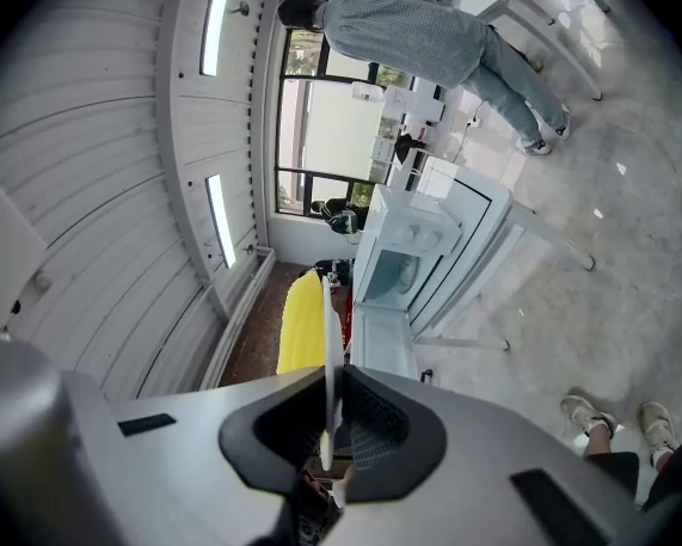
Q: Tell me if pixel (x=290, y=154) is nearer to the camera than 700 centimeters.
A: Yes.
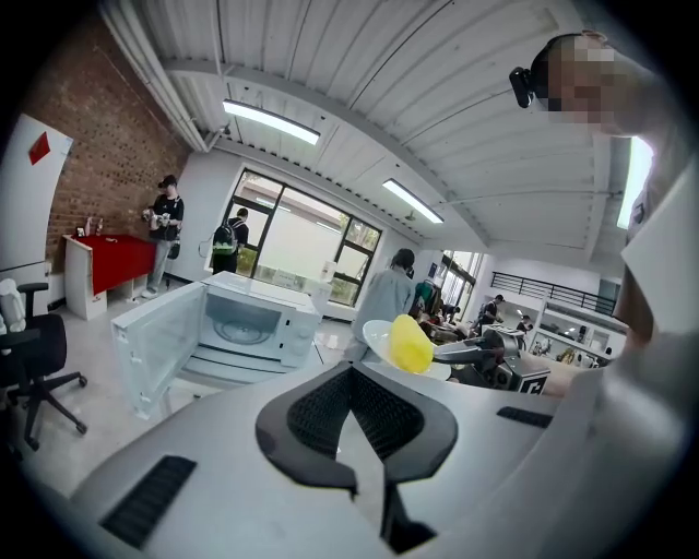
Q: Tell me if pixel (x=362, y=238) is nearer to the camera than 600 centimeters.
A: Yes.
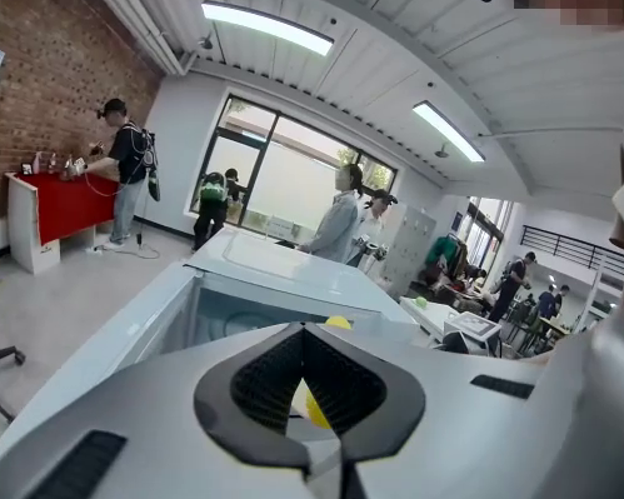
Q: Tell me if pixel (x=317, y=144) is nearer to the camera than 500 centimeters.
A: Yes.
